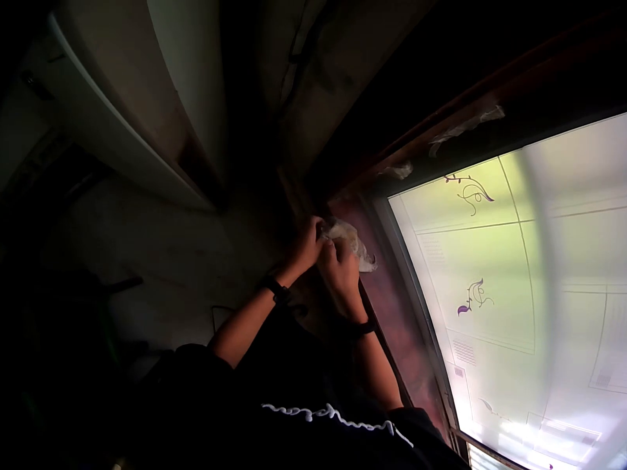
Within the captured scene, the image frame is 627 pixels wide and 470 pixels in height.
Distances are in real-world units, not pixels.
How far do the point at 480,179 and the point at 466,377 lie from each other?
485 mm

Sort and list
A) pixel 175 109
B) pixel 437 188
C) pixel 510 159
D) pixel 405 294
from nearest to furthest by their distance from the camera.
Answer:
pixel 510 159
pixel 437 188
pixel 175 109
pixel 405 294

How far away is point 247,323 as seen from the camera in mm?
395

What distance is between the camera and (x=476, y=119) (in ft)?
0.682

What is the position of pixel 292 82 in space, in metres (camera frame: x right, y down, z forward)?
(-0.046, -0.284, 0.385)

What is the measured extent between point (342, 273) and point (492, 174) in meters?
0.315

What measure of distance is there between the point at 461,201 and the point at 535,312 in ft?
0.708

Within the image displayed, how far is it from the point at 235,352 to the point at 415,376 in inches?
19.74

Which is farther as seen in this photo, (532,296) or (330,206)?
(330,206)

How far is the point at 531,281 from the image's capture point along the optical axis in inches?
8.97

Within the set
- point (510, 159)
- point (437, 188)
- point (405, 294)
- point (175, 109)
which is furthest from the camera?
point (405, 294)

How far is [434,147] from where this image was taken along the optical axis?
0.302 metres

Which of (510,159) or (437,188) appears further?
(437,188)

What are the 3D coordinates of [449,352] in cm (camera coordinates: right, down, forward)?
(33.2, 29.7, 47.5)

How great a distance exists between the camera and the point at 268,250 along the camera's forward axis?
1406 millimetres

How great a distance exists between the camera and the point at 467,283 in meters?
0.365

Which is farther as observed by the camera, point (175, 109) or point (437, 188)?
point (175, 109)

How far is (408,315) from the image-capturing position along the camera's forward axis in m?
0.556

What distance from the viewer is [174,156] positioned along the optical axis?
51.4 cm

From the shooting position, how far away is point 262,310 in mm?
420

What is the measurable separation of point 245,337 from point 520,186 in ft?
1.602

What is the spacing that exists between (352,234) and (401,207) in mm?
123

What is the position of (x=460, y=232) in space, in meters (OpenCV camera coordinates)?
(0.241, -0.004, 0.341)
